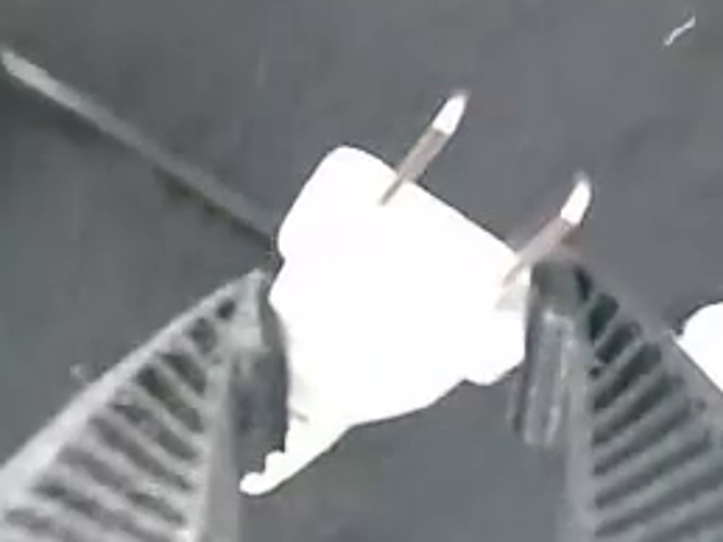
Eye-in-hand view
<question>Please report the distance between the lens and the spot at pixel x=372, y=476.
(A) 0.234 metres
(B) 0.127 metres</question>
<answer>(A)</answer>
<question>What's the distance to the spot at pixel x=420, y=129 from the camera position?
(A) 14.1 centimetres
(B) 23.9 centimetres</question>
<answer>(B)</answer>
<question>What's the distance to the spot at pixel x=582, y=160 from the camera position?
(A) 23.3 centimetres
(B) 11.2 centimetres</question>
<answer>(A)</answer>
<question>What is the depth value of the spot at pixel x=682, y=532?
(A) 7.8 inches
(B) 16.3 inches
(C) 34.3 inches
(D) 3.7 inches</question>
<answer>(D)</answer>
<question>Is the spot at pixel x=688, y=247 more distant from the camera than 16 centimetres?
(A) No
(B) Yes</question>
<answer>(B)</answer>
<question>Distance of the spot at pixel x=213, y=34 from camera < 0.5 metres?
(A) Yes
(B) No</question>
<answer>(A)</answer>
